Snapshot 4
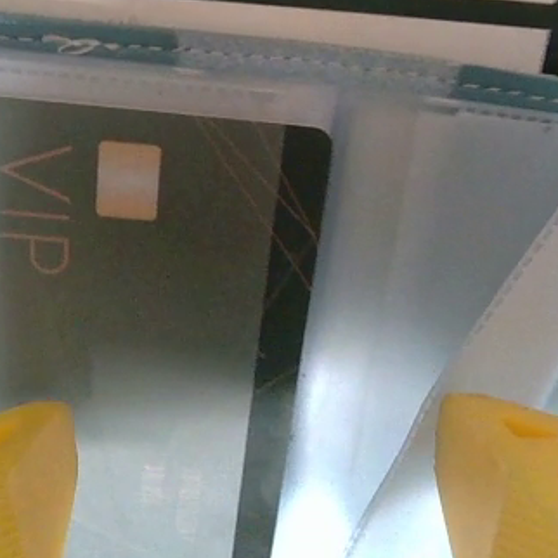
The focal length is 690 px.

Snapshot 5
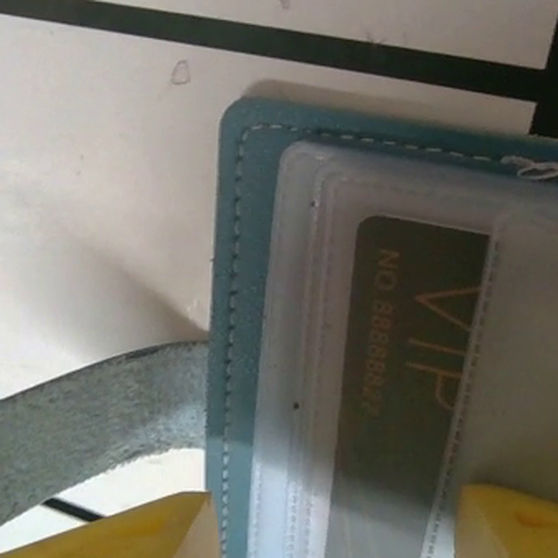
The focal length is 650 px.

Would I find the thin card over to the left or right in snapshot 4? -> left
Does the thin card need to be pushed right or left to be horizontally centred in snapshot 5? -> left
